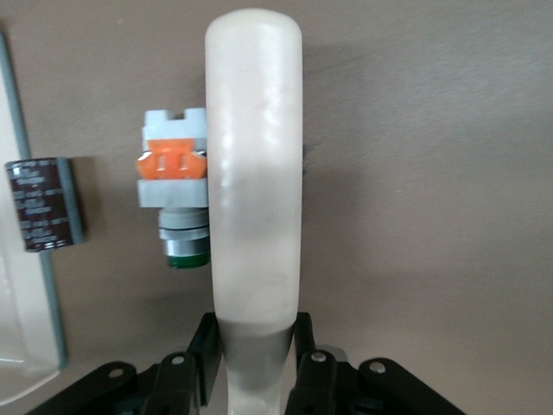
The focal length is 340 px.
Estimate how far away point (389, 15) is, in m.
0.163
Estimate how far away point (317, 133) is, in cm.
17.8
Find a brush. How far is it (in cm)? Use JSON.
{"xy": [255, 173], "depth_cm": 12.7}
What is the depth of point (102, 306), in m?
0.216
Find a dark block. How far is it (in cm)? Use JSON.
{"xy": [43, 203], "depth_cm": 18.7}
